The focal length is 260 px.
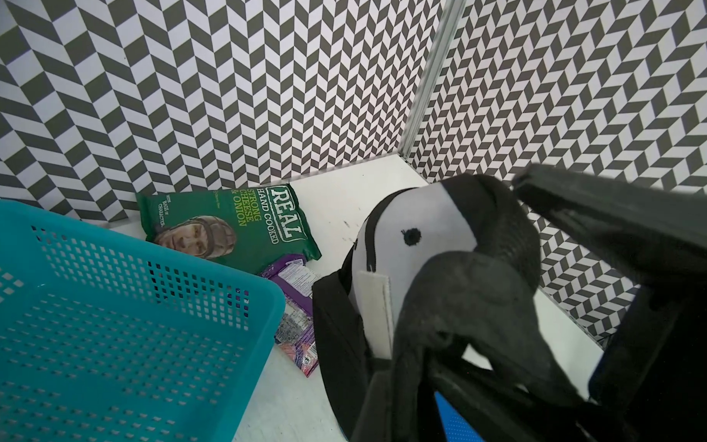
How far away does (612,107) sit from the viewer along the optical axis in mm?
436

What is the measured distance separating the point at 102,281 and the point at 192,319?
121mm

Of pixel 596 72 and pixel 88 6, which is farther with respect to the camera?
pixel 596 72

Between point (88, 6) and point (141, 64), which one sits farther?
point (141, 64)

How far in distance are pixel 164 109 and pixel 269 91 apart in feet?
0.536

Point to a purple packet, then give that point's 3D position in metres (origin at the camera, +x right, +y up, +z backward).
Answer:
(293, 302), at (-0.090, -0.121, -0.406)

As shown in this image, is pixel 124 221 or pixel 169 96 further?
pixel 124 221

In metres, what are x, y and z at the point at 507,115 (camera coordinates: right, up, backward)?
(0.358, 0.228, -0.575)

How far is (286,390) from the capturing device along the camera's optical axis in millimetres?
351

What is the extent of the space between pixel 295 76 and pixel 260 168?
7.62 inches

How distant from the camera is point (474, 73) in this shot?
1.993 ft

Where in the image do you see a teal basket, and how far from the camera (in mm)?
[118,325], 374 mm

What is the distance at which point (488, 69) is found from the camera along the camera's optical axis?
0.582 meters

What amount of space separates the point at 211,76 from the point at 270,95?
9.8 centimetres

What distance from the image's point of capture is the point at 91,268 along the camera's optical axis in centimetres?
36.5

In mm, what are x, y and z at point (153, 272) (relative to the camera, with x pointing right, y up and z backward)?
(-256, -63, -355)

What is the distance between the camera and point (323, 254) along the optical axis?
51.4 cm

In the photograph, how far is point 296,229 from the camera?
1.682 ft

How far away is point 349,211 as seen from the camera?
617 mm
